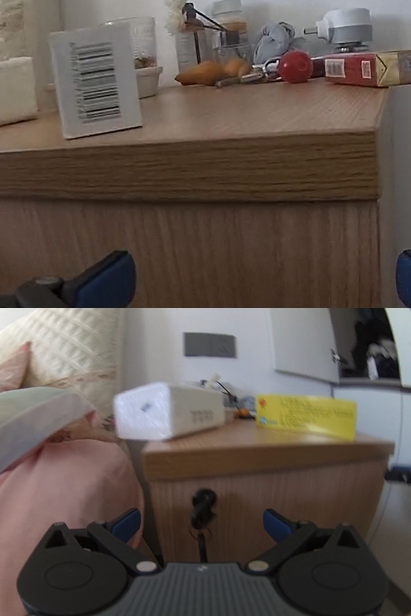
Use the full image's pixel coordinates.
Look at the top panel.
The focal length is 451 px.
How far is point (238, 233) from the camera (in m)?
0.175
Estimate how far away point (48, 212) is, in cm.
20.5
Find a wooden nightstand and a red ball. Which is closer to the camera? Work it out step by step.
Wooden nightstand: pixel (199, 162), depth: about 16.6 cm
Red ball: pixel (297, 65), depth: about 38.6 cm
Compare the depths: 16.6 < 38.6
Answer: wooden nightstand
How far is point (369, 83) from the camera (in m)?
0.273
